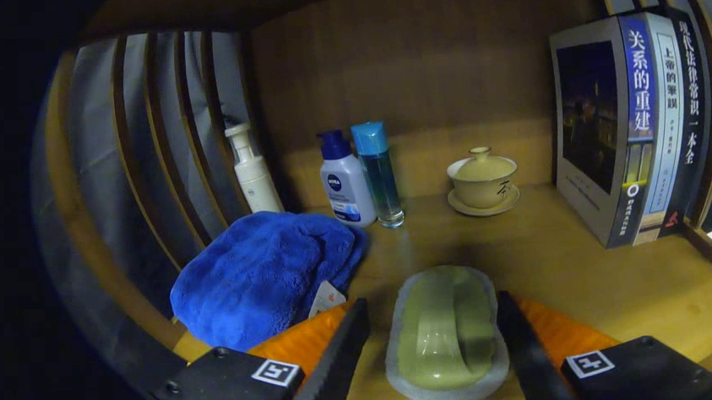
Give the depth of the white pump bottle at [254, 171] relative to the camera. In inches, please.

It's about 14.0 inches away.

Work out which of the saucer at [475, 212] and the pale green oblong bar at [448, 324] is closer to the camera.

The pale green oblong bar is in front.

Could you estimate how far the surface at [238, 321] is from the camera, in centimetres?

I'd say 17.7 centimetres.

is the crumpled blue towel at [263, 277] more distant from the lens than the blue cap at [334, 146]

no

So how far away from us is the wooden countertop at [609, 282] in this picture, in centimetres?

It's 15.1 centimetres away.

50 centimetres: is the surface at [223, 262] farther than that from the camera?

no

